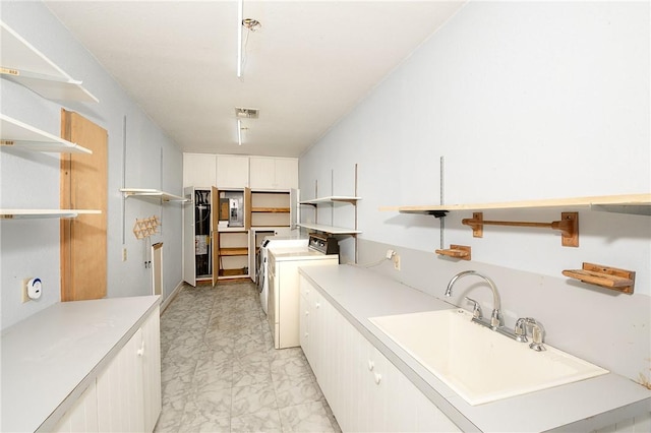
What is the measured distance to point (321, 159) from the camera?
4.27m

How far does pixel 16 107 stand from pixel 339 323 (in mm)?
1994

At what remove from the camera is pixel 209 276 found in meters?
5.52

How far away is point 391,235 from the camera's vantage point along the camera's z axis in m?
2.32

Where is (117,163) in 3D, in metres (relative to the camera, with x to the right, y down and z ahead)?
(-1.79, -0.46, 2.48)

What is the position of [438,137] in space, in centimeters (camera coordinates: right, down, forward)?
(70, -49, 178)

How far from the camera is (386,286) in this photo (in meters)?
2.12

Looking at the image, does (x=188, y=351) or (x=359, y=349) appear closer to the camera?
(x=359, y=349)

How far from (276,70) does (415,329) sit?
2.13 m

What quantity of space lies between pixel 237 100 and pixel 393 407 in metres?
2.88

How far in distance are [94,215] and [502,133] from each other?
102 inches

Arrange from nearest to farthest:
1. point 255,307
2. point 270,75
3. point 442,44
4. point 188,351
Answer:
point 442,44
point 270,75
point 188,351
point 255,307

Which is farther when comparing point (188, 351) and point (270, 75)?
point (188, 351)

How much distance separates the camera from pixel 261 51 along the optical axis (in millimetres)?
2035

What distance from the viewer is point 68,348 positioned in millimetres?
1179

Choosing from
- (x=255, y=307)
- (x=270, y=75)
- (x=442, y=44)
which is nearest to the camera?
(x=442, y=44)

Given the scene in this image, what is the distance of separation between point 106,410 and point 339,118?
323cm

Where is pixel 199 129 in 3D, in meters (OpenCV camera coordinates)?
(-1.73, -1.20, 3.97)

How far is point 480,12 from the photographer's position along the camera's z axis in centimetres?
148

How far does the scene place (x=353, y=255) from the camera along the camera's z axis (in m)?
3.07

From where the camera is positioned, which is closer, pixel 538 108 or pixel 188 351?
pixel 538 108

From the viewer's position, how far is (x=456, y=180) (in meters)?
1.64

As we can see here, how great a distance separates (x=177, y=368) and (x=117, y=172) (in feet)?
5.90
